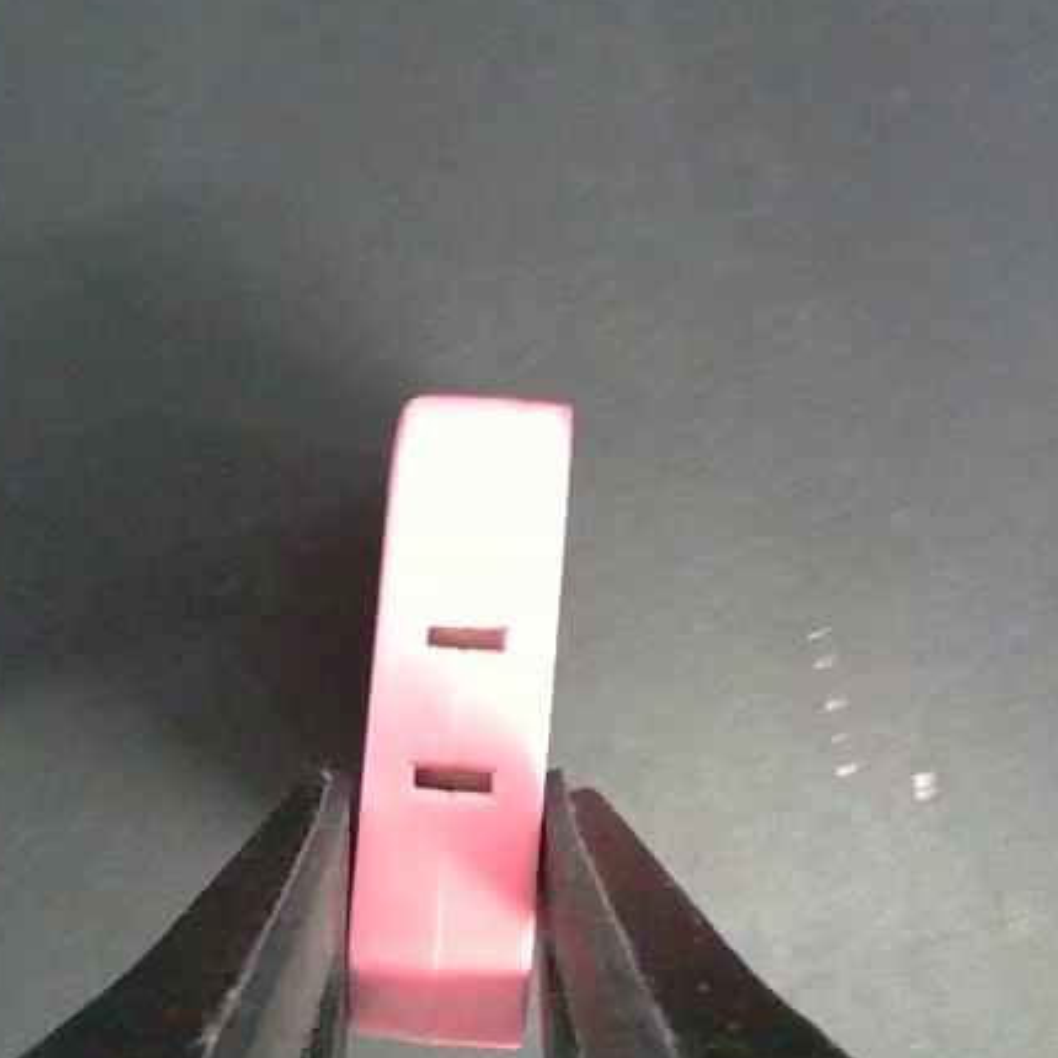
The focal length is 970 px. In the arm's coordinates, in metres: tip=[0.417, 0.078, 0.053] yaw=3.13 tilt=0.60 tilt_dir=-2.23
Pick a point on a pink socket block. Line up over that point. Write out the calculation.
Pink socket block: at (463, 695)
Going straight down, the gripper lands at: (446, 838)
Offset right in the image ~ -0.001 m
Offset up in the image ~ 0.016 m
Image right, in the arm's axes = (cos(yaw), sin(yaw)) = (cos(3.13), sin(3.13)) = (-1.000, 0.012)
Image up, in the arm's axes = (-sin(yaw), cos(yaw)) = (-0.012, -1.000)
Move = offset right * image right + offset up * image up = -0.001 * (-1.000, 0.012) + 0.016 * (-0.012, -1.000) = (0.001, -0.016) m
Target = tip + move = (0.417, 0.078) + (0.001, -0.016) = (0.418, 0.062) m
Distance to move = sqrt(0.001**2 + (-0.016)**2) = 0.016 m
Lined up to begin with (within 0.02 m)? 0.016 < 0.02, so yes
